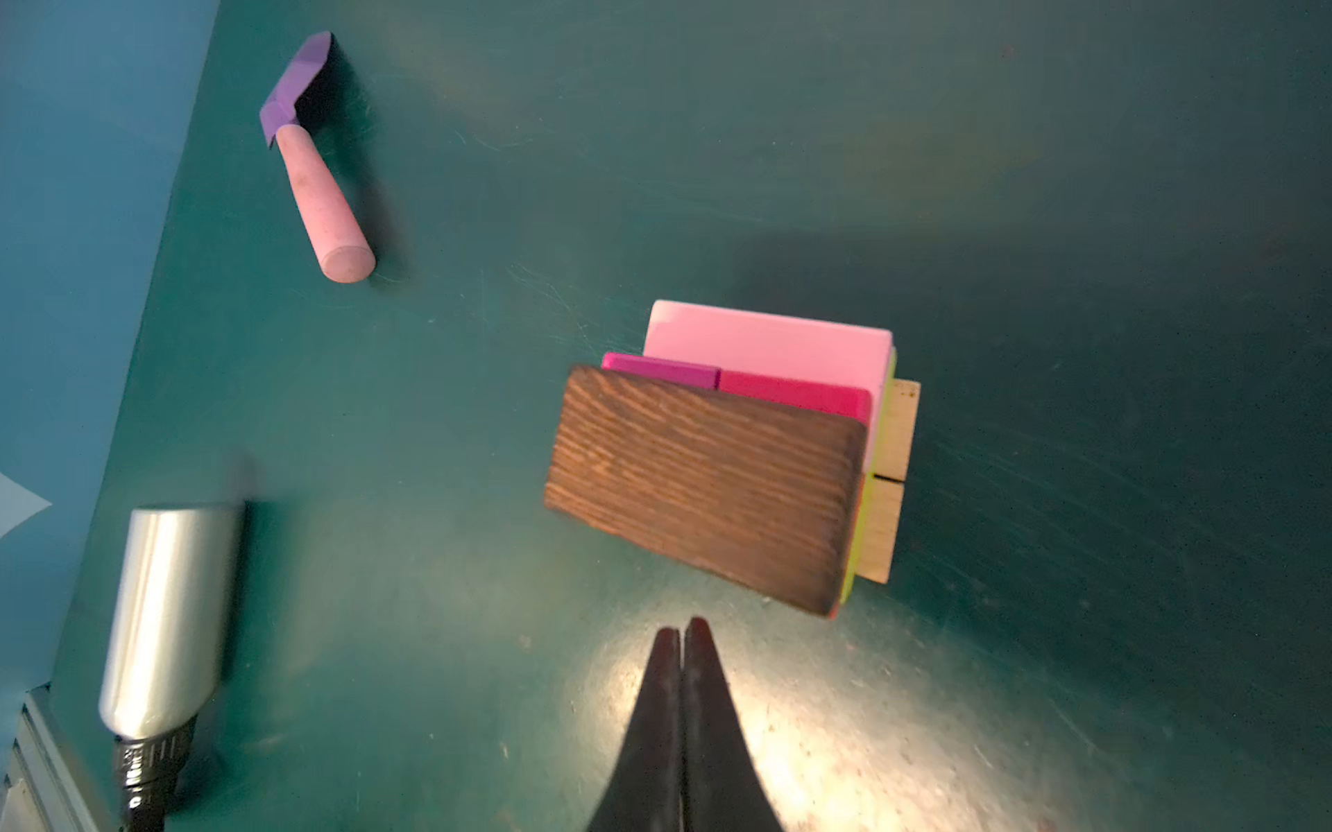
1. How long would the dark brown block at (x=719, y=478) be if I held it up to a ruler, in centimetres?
5.9
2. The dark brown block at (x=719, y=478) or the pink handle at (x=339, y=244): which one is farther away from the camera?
pink handle
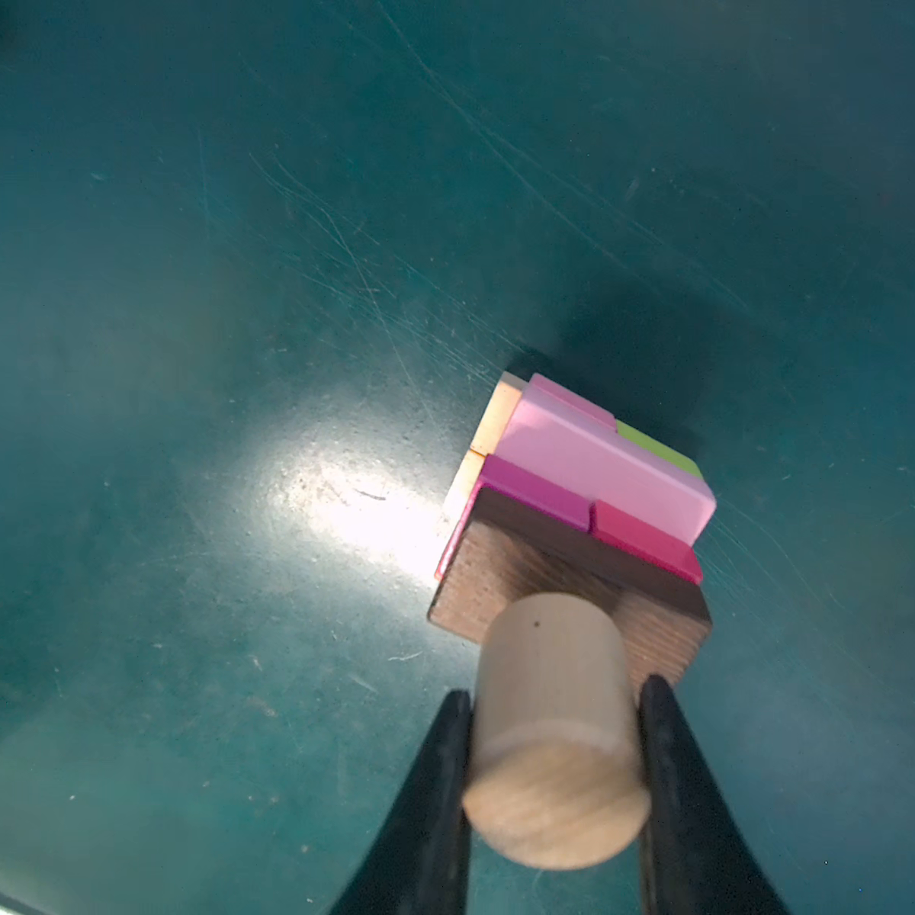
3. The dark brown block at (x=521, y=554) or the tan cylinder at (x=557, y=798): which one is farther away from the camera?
dark brown block
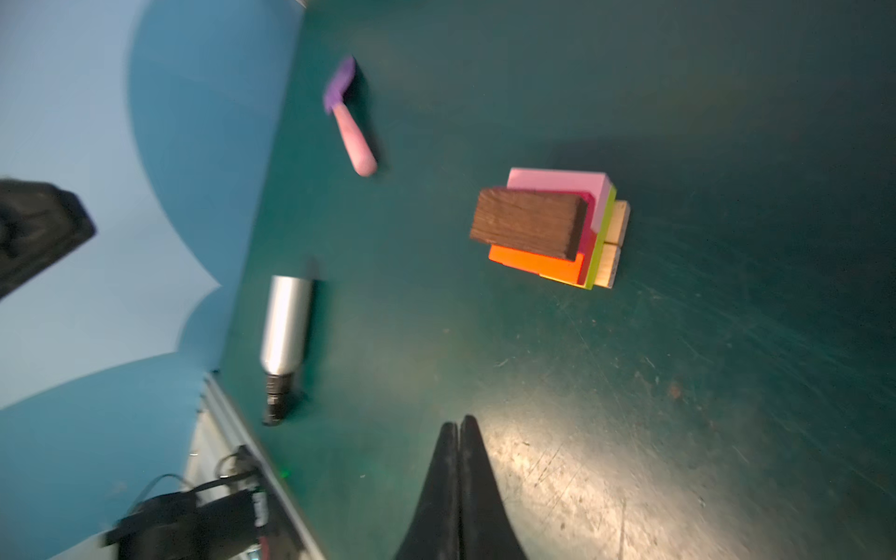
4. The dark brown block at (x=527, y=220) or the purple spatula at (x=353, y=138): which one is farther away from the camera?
purple spatula
